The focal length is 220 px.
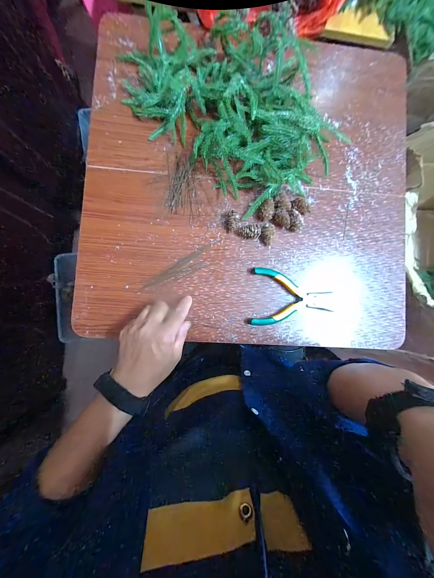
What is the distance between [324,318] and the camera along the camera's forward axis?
0.385 meters

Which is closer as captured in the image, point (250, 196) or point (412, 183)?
point (250, 196)

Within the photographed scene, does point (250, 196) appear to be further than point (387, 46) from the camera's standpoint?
No

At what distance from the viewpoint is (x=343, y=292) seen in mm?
398

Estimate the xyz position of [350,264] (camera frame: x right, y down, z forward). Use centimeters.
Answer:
(24.8, -4.5, 40.1)

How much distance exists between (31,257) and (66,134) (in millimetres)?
395

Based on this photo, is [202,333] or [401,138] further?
[401,138]

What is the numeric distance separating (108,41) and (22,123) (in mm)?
323

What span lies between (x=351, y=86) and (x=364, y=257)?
33.1 centimetres

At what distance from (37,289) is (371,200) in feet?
2.945

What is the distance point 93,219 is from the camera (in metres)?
0.360

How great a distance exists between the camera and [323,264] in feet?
1.282

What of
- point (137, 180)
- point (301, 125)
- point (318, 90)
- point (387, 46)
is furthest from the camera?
point (387, 46)

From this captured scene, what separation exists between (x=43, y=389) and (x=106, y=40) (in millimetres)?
891

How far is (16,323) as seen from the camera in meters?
0.610

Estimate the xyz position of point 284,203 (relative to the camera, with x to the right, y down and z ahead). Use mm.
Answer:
(115, -148, 371)

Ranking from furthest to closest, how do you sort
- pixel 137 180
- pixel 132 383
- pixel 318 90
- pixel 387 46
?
pixel 387 46 → pixel 318 90 → pixel 137 180 → pixel 132 383

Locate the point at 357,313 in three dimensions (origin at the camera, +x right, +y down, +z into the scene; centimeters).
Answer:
(25.9, 4.5, 39.8)

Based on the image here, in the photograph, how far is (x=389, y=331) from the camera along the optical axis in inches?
15.43

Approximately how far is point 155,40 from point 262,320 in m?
0.478

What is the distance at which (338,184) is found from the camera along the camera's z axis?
40.0 centimetres

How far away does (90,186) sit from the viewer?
1.187 ft

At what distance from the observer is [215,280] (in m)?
0.375
